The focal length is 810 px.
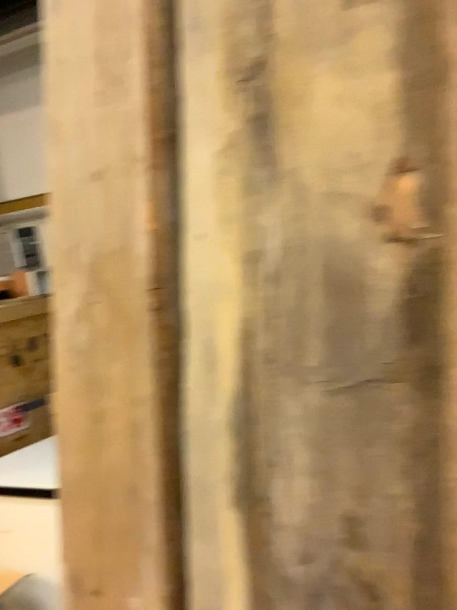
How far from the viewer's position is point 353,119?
632 mm

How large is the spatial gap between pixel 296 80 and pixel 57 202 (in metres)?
0.38

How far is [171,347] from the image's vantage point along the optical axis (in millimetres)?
831

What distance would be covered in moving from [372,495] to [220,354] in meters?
0.18

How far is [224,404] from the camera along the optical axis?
718 mm

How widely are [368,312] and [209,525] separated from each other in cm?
25

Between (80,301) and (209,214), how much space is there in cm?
24

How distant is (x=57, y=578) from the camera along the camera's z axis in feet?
3.22

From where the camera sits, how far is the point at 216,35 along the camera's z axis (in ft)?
2.34

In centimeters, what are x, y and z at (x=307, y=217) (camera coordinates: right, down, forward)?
(6, -7, 64)

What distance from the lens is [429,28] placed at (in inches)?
26.0

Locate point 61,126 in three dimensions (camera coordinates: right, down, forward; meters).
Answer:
(-0.19, -0.20, 0.93)

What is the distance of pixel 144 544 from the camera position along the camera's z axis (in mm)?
829

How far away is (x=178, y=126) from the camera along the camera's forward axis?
0.76 meters

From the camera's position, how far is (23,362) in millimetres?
3848

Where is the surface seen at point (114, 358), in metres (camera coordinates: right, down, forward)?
(-0.12, 0.06, 0.87)

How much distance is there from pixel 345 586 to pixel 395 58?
16.1 inches

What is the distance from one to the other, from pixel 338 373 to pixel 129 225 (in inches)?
12.2
